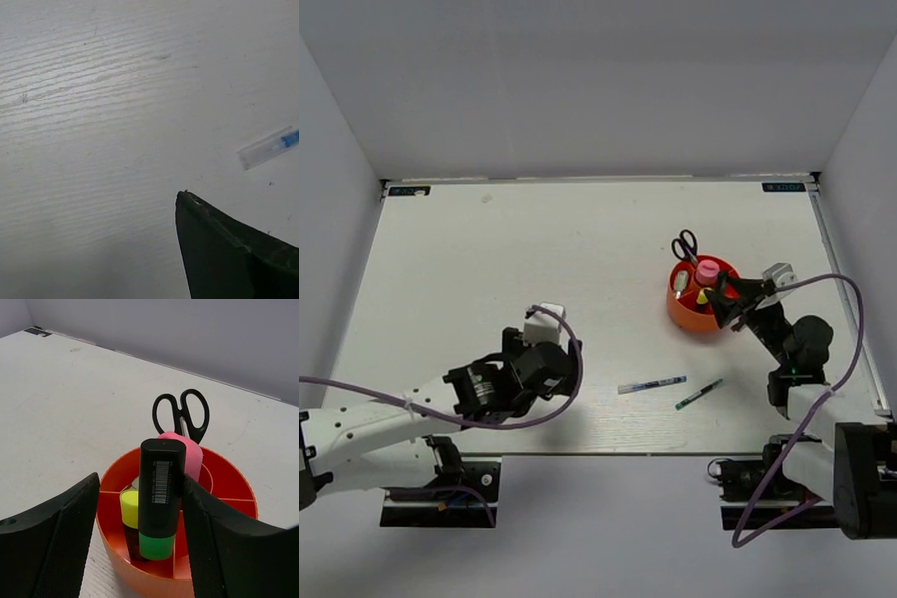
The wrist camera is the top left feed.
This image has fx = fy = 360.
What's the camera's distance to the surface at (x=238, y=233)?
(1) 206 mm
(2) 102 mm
2

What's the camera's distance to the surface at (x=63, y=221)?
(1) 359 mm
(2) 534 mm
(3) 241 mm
3

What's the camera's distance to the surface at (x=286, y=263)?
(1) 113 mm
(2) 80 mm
2

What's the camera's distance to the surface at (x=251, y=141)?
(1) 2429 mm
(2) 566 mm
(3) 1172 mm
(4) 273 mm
4

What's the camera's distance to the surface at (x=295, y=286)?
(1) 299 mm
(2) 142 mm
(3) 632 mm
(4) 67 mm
4

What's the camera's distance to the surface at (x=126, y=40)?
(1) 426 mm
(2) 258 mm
2

